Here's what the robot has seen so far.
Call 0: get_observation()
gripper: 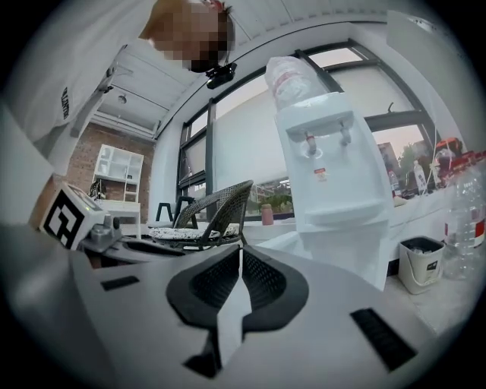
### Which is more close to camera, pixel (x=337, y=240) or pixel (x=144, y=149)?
pixel (x=337, y=240)

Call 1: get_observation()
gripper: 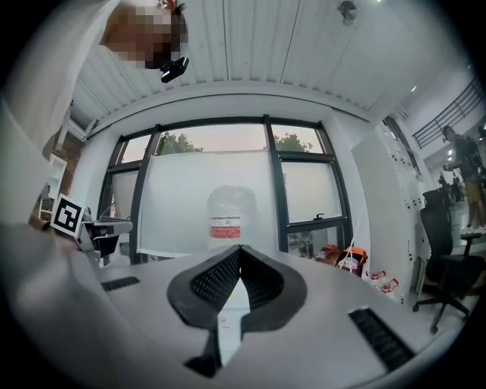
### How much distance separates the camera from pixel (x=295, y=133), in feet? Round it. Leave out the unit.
5

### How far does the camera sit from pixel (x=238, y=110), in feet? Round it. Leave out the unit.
5

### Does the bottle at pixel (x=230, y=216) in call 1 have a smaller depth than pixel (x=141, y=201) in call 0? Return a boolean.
true

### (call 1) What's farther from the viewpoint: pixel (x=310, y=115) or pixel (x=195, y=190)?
pixel (x=310, y=115)

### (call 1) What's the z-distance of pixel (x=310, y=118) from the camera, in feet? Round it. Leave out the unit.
5

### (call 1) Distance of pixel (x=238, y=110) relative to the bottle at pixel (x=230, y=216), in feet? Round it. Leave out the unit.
5

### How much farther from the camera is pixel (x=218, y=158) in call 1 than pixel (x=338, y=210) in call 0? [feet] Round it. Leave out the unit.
4

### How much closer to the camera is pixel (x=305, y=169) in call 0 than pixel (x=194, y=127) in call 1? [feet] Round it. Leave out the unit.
4

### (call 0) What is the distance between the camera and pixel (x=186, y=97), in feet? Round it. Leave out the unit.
6

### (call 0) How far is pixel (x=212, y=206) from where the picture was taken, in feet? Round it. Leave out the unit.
5

